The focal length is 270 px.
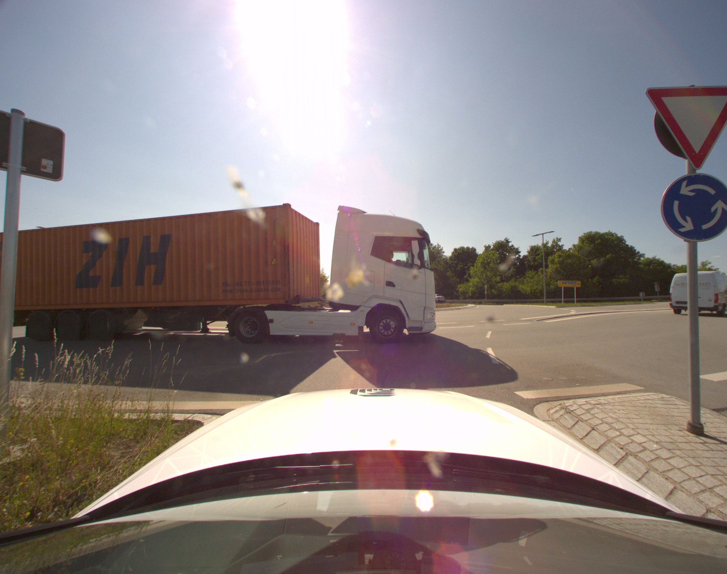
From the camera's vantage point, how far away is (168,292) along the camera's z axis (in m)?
8.69

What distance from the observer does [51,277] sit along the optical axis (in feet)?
31.5

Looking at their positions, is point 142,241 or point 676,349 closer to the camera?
point 676,349

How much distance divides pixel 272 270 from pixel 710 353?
10.7m

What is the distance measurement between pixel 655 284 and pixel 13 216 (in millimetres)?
65347

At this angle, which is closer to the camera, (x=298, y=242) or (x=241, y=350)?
(x=241, y=350)

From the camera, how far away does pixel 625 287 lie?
45321 mm

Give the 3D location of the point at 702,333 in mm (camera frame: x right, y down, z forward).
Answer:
(10588, 1510, 8620)

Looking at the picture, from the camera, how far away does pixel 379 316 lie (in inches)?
302

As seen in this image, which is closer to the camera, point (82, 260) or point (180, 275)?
point (180, 275)

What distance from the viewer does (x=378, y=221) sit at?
7.79 meters

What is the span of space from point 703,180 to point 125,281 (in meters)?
12.9

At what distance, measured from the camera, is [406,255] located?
296 inches

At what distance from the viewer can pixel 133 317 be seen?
8.93 m

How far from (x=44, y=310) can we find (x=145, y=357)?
23.8 ft

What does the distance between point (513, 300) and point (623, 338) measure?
34.8 m

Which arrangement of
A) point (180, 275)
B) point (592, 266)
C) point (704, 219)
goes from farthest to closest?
point (592, 266), point (180, 275), point (704, 219)

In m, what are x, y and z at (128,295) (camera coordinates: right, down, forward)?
(-7.97, 0.34, 9.02)

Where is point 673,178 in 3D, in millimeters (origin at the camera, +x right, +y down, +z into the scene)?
(2756, -952, 2461)

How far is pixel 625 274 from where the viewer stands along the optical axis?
1839 inches

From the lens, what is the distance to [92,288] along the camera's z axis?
9332mm

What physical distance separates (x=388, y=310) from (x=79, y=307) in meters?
10.7

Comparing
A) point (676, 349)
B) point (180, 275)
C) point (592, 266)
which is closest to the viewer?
point (676, 349)
